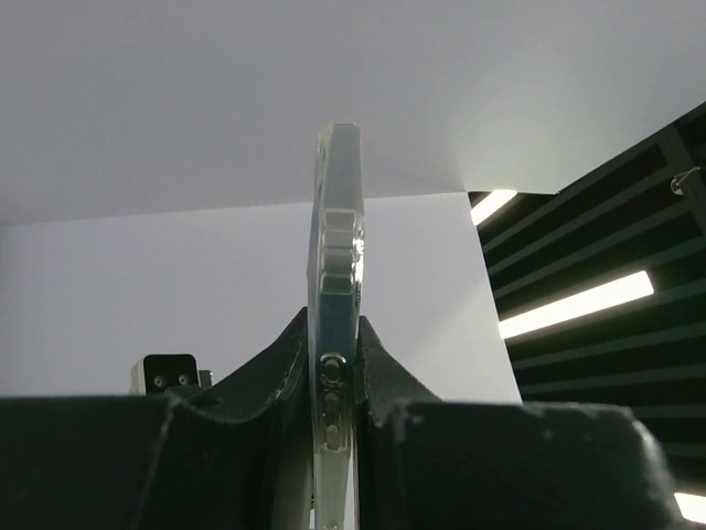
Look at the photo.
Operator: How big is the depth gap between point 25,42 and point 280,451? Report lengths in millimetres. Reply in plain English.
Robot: With point 280,451 set to zero depth, point 25,42 sits at 346mm.
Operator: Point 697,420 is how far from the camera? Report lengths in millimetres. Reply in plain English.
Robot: The distance from the camera to point 697,420 is 1759mm.
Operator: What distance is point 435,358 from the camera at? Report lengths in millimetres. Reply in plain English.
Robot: The camera's distance to point 435,358 comes out to 895mm.
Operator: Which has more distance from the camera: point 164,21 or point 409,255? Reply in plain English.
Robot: Of point 409,255 and point 164,21, the more remote from the camera is point 409,255.
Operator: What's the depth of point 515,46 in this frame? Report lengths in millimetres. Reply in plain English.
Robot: Point 515,46 is at a depth of 559mm.
